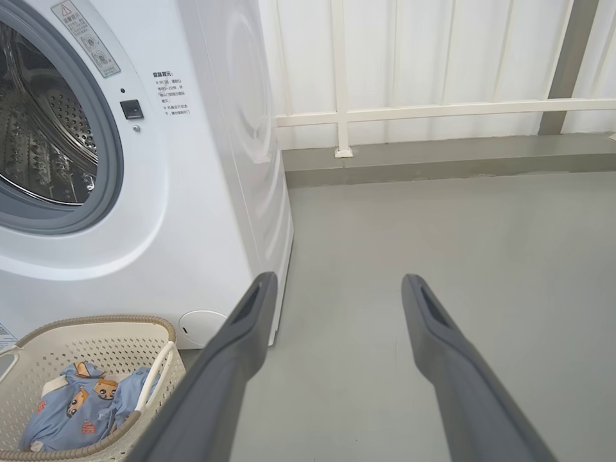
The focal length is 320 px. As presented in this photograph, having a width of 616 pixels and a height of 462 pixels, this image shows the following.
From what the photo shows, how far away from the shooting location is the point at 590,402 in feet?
1.47

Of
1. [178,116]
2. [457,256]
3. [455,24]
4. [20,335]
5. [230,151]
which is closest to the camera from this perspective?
[178,116]

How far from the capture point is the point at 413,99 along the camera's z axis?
114.4cm

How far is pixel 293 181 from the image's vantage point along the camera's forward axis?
1.18 meters

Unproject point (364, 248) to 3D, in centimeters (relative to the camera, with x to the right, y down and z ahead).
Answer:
(15.3, 4.6, 84.6)

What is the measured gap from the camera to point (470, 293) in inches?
26.07

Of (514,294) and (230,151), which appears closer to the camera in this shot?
(230,151)

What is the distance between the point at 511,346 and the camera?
0.55m

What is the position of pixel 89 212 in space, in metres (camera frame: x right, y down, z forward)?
(-0.308, -0.027, 0.465)

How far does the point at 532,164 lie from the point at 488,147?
6.56 inches

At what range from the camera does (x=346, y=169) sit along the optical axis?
1150 mm

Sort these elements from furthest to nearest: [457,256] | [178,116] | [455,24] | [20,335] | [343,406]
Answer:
[455,24], [457,256], [20,335], [343,406], [178,116]

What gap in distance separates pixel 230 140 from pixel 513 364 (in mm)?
579

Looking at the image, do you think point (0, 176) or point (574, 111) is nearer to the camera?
point (0, 176)

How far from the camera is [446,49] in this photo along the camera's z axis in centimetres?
104.1

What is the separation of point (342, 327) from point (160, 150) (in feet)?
1.47

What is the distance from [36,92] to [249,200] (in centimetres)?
52.1

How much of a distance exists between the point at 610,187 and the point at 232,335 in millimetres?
1345

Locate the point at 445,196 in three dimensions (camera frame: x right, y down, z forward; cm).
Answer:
(45.7, -11.5, 102.7)

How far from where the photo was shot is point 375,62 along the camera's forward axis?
109.4 cm

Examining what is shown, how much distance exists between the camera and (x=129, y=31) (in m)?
0.32

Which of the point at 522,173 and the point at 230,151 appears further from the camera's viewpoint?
the point at 522,173

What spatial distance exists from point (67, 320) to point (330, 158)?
0.92m
